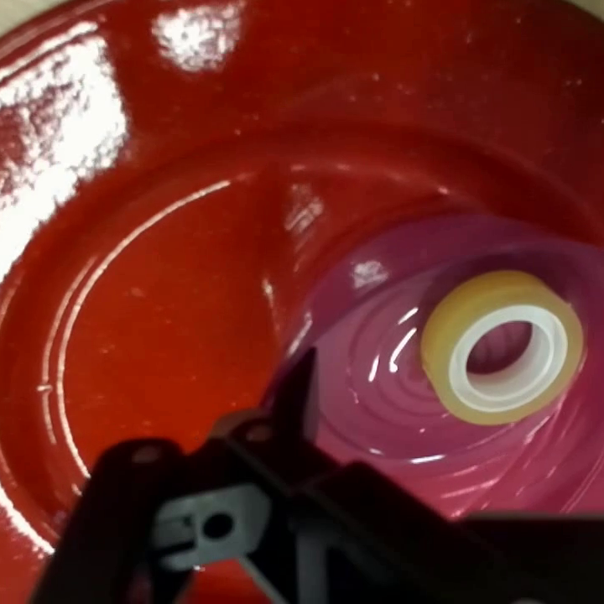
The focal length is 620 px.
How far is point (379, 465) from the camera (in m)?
0.20
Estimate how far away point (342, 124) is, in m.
0.15
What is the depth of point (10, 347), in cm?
16.3
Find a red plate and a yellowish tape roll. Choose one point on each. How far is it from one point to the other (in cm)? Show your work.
Red plate: at (110, 202), depth ≈ 15.0 cm
Yellowish tape roll: at (505, 296), depth ≈ 16.4 cm
Difference across the image ≈ 10.2 cm
Depth difference = 16.4 - 15.0 = 1.4 cm
Distance = √(difference across the image² + depth difference²) = √(10.2² + 1.4²) = 10.3 cm
